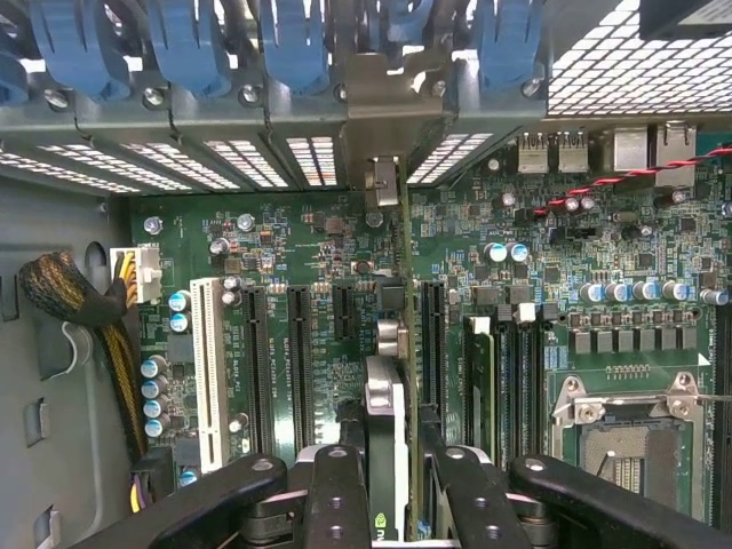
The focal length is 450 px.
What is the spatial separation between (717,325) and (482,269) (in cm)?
12.1

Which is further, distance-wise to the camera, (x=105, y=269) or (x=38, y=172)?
(x=105, y=269)

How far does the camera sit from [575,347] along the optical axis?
8.25 inches

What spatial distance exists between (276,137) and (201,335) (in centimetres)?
11.5

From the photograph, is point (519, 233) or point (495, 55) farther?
point (519, 233)

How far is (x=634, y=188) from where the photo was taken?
0.195 m

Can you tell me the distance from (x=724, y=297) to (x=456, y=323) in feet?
0.422

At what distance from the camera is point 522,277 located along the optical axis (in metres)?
0.211

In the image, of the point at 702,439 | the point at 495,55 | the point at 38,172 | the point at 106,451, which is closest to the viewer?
the point at 495,55

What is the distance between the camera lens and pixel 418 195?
0.208 m

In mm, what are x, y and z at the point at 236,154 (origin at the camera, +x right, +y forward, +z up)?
(-36, 127, 36)

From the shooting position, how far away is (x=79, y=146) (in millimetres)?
111

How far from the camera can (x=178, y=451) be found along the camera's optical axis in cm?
20.6

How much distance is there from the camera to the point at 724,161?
0.696ft

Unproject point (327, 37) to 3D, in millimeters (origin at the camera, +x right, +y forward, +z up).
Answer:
(-8, 91, 50)

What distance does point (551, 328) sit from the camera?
7.91 inches

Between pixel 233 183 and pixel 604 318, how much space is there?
17.9cm

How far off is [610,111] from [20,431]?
0.233m

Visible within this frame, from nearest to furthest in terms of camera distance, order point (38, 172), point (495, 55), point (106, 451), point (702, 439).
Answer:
point (495, 55)
point (38, 172)
point (106, 451)
point (702, 439)

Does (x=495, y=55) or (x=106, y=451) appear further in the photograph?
(x=106, y=451)

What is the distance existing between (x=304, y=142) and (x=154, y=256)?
0.115m

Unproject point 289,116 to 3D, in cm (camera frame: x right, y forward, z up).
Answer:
(-1.6, 9.7, 3.6)

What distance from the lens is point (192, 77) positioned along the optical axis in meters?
0.086
